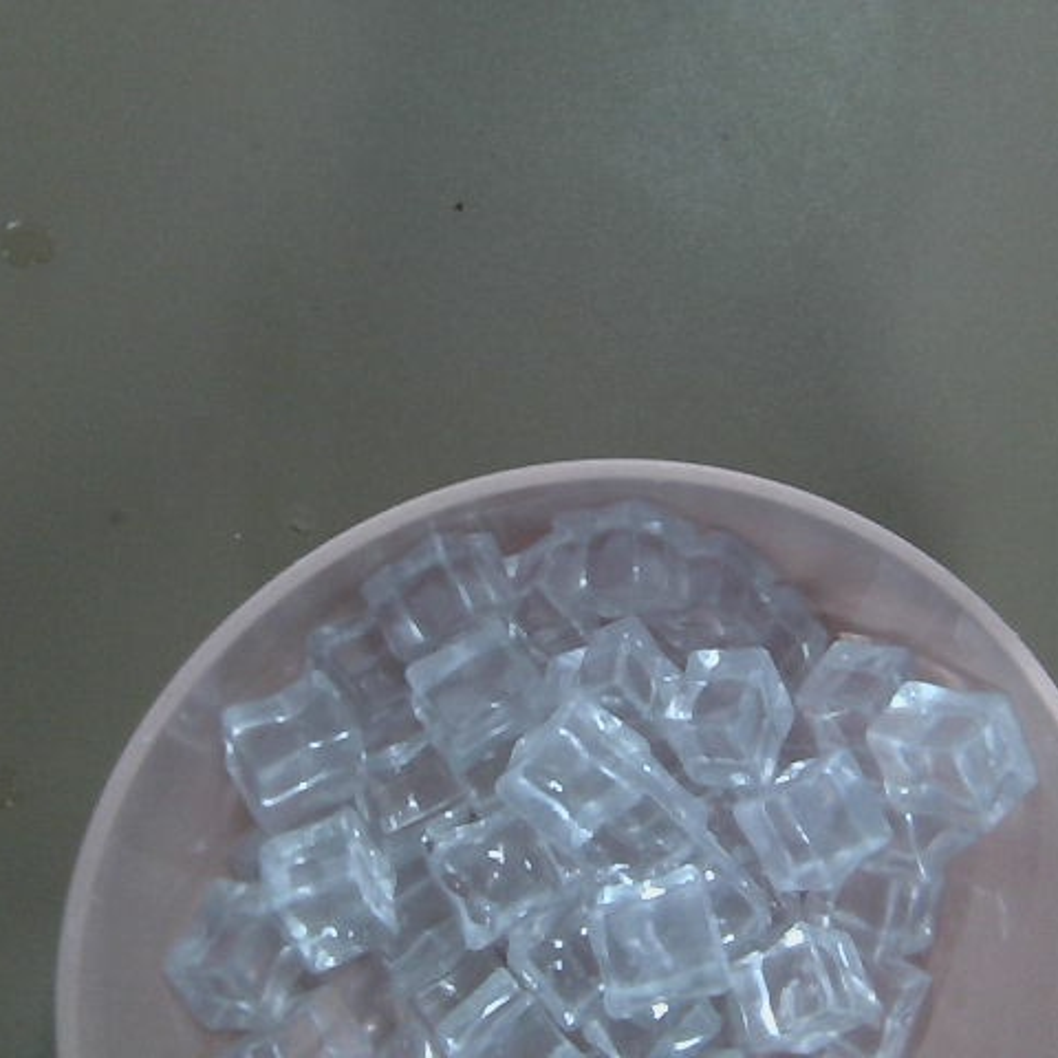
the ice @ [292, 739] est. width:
0.028 metres
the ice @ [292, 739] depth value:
0.218 metres
